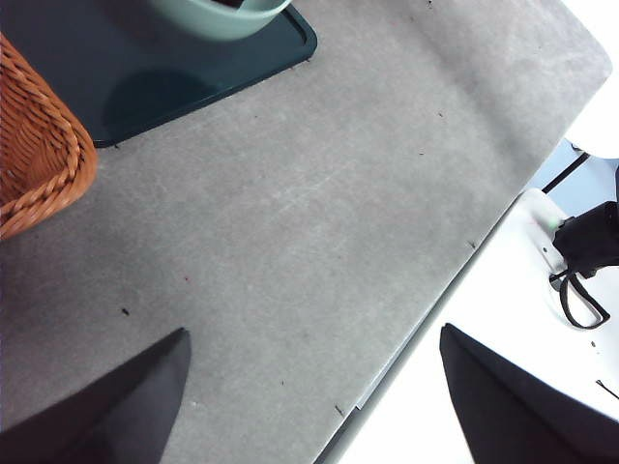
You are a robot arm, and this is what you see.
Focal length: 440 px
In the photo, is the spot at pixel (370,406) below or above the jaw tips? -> below
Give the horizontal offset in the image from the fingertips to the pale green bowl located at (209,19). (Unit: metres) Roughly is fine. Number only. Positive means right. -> -0.07
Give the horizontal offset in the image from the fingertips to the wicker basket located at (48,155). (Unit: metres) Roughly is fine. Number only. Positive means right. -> -0.15
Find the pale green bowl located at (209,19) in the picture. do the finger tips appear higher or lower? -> lower
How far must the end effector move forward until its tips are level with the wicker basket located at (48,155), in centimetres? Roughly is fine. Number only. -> 14
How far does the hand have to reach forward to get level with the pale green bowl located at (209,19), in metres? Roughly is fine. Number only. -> 0.20
